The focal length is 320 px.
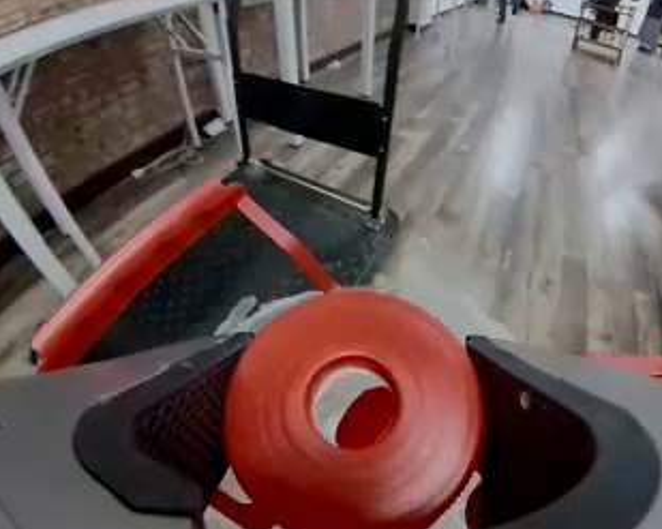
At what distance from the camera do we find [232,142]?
1.514 m

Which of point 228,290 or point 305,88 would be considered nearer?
point 305,88

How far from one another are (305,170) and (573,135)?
5.224ft

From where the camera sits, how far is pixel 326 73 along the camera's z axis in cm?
210.0

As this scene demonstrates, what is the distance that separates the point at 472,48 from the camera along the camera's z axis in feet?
8.557

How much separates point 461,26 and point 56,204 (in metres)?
4.577

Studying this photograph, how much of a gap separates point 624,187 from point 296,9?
211.7 centimetres

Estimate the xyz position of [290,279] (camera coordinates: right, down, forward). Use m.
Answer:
(-0.099, 0.038, 0.800)

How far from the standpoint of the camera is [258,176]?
1.051 m

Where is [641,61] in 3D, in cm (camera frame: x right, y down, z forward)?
(466.4, -274.1, 293.3)

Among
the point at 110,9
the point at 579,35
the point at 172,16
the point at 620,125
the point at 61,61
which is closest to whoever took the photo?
the point at 110,9

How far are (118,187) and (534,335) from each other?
1688mm

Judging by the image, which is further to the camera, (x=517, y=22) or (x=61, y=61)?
(x=517, y=22)

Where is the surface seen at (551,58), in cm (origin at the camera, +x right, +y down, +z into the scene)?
(236.1, -207.2, 251.3)

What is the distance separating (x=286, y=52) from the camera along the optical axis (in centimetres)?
110.7

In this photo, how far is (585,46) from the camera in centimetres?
280.1

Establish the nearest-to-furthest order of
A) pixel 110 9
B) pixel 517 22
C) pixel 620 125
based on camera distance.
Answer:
1. pixel 110 9
2. pixel 620 125
3. pixel 517 22

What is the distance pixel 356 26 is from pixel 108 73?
2118 millimetres

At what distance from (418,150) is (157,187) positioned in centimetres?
120.2

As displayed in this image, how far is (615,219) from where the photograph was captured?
1.086 meters

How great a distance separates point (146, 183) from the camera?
1322 millimetres

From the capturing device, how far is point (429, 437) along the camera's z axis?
2.90 inches
